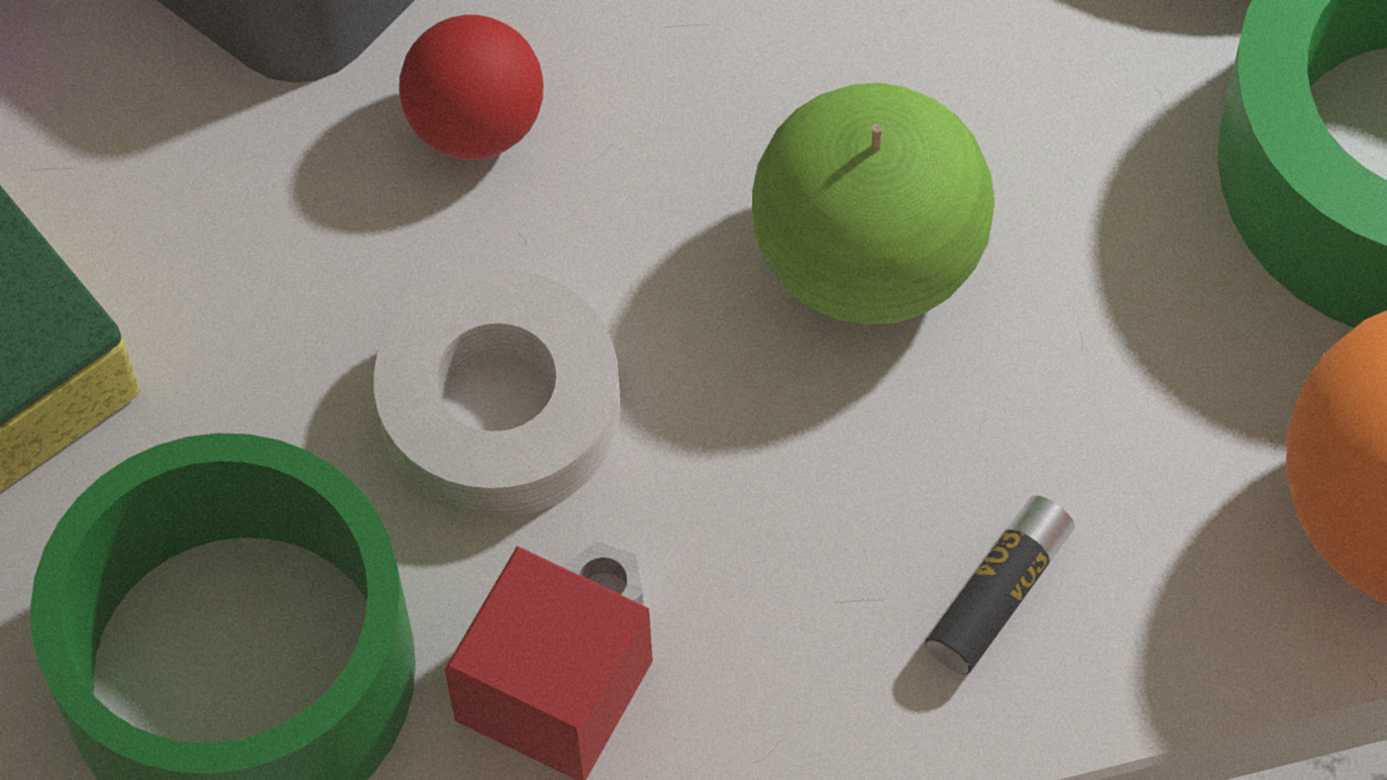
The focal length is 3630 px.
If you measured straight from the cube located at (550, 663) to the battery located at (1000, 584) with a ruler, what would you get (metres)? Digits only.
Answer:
0.12
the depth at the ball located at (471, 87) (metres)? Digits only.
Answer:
0.98
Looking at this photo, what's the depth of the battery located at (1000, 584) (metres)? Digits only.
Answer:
0.94
